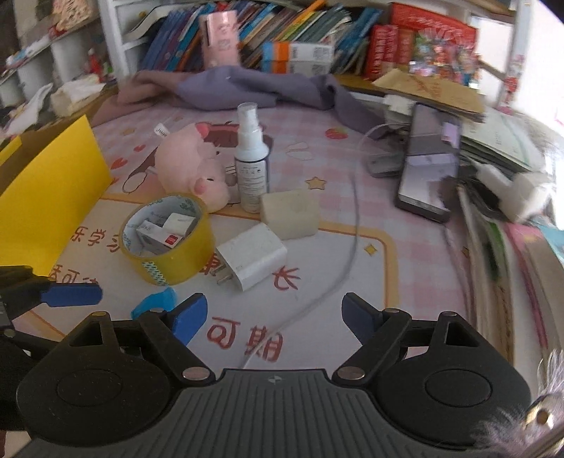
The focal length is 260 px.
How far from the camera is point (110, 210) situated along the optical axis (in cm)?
29.8

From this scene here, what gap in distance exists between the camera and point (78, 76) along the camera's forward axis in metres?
0.670

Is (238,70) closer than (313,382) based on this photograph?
No

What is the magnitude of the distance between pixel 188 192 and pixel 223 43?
0.410m

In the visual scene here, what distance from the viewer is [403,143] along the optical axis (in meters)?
0.378

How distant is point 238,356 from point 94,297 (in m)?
0.117

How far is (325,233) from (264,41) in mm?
495

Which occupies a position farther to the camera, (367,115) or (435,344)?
(367,115)

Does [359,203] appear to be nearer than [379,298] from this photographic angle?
No

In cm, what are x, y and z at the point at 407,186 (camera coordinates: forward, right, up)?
(27.9, 15.8, 5.8)

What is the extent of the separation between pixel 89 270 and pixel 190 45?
589mm

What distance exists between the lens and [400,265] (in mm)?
234

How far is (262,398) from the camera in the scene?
48mm

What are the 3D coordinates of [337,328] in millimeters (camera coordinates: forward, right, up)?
(200, 51, -76)

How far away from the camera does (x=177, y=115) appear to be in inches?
18.39

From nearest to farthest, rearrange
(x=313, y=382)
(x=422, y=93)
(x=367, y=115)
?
(x=313, y=382) → (x=422, y=93) → (x=367, y=115)

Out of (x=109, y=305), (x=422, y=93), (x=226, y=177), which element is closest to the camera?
(x=109, y=305)

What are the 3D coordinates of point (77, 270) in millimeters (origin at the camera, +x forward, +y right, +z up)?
(239, -226, -40)

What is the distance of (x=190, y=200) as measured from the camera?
0.801ft

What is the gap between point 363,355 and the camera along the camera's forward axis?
63 mm

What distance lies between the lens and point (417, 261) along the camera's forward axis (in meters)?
0.237

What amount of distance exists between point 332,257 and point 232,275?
3.71 inches

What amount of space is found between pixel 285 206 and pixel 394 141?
26.6 centimetres
